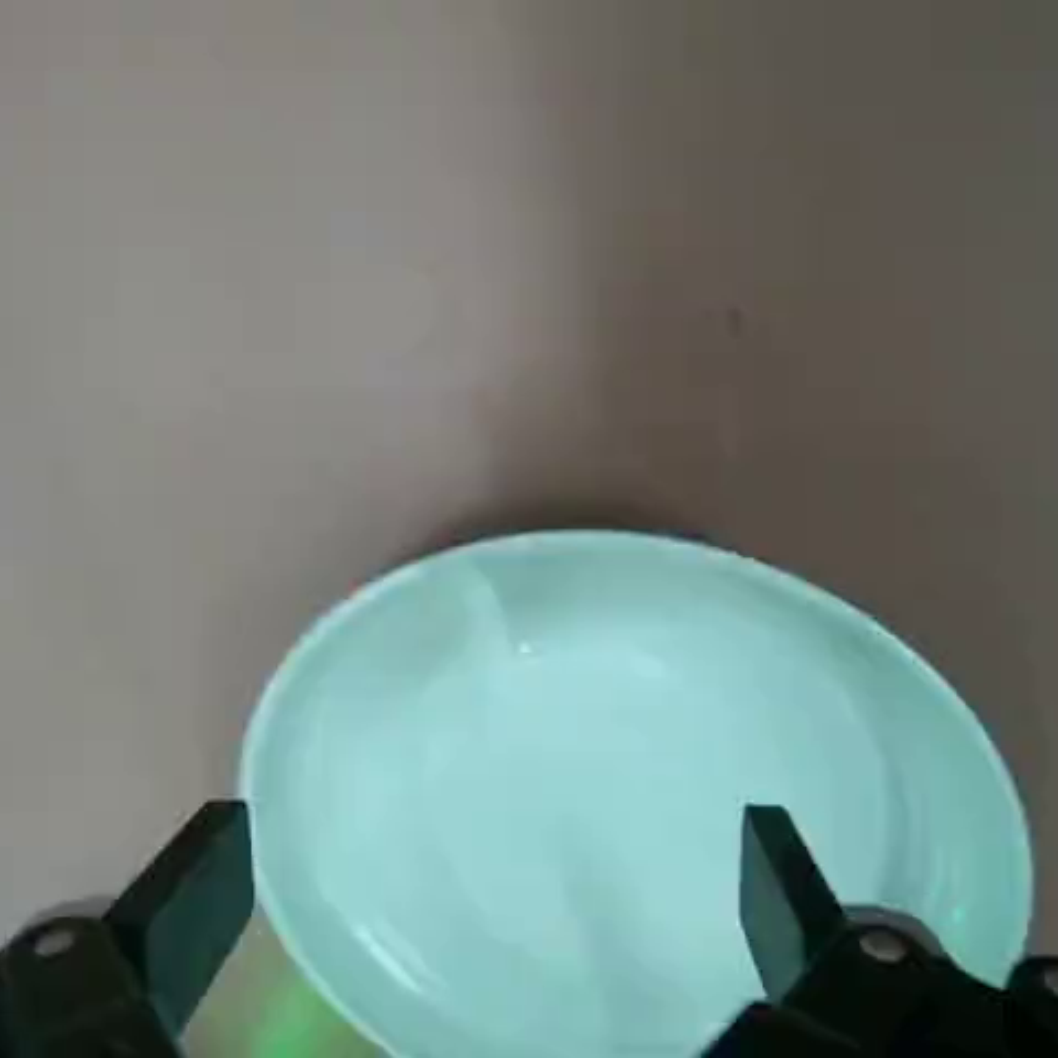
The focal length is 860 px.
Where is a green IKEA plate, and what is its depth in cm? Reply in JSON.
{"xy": [510, 754], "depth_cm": 23.5}
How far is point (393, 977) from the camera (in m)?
0.247
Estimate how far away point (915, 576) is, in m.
0.196
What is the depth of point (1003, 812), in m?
0.194
